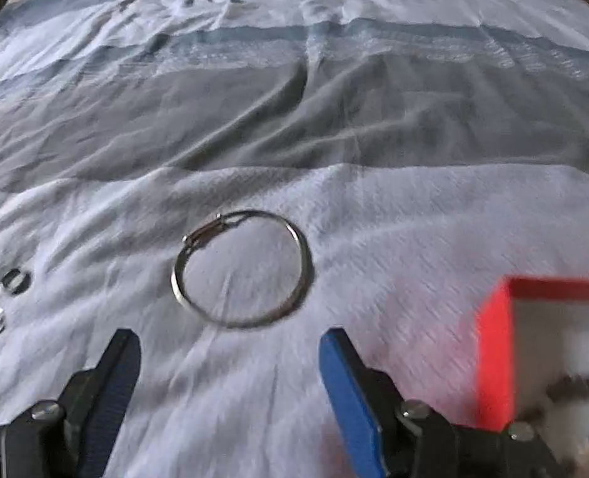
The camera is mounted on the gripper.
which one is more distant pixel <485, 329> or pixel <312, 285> pixel <312, 285>
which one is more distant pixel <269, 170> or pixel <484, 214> pixel <269, 170>
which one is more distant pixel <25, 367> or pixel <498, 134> pixel <498, 134>
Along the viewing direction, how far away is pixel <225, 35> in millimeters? ~380mm
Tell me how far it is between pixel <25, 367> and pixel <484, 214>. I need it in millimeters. ~254mm
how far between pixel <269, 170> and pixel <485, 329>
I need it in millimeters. ~150mm
